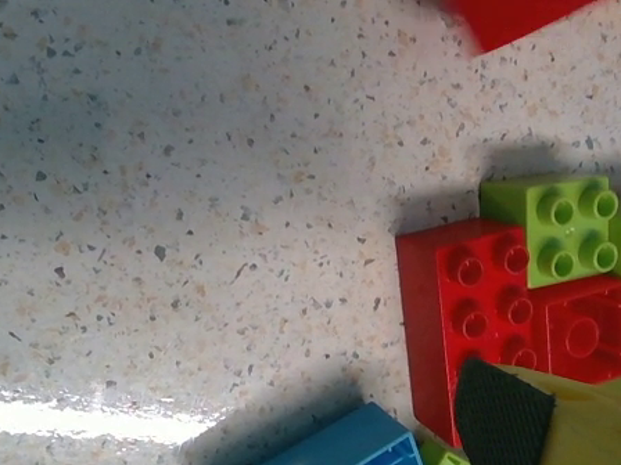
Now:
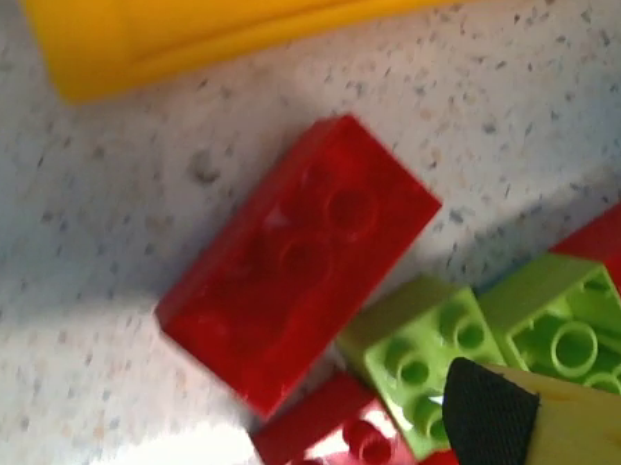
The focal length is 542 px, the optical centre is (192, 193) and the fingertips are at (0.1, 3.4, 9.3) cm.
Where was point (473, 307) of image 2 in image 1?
[608, 189]
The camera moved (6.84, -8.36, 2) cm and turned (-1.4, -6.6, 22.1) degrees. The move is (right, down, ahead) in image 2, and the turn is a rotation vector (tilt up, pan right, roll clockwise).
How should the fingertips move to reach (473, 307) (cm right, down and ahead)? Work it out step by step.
Match in image 1: (608, 189)
Lens distortion: small
Corrected for the turn = (608, 189) rotated by (1.4, 6.6, -22.1) degrees = (678, -11)
Disparity in y = -11 − 307 = -318 px
Pixels from centre = -11 − 193 = -204 px
Depth = (focal length × move down − pixels from centre × move ahead) / disparity = (542 × (-8.36) − (-204) × 2) / (-318) = (-4531.12 − (-408)) / (-318) = -4123.12 / (-318) = 13.0 cm
Right of the camera = (x − centre x) × depth / focal length = (473 − 192) × 13.0 / 542 = 6.7 cm
Down from the camera = (y − centre y) × depth / focal length = (307 − 193) × 13.0 / 542 = 2.7 cm
Offset = (right, down, depth) − fingertips = (6.7, 2.7, 13.0) − (0.1, 3.4, 9.3) = (6.6, -0.7, 3.7) cm
Between the fingers? no
